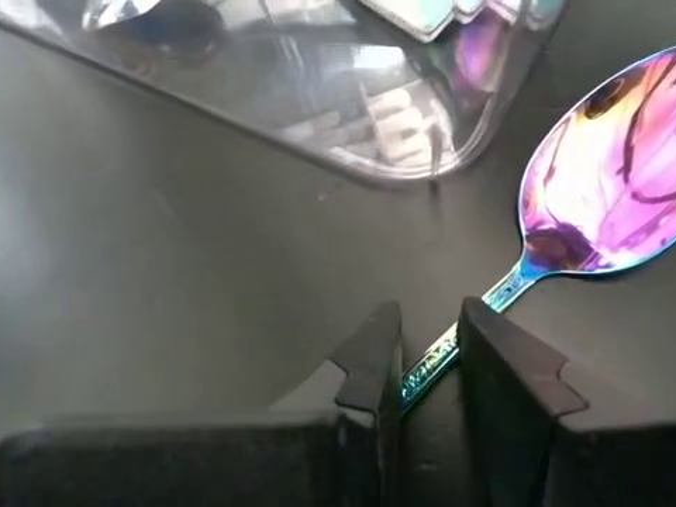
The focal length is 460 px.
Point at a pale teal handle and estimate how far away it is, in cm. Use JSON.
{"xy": [509, 289], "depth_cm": 11.9}
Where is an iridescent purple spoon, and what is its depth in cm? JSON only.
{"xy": [590, 233], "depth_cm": 12.2}
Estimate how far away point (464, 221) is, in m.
0.128
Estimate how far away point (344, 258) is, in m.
0.129
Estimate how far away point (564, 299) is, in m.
0.118
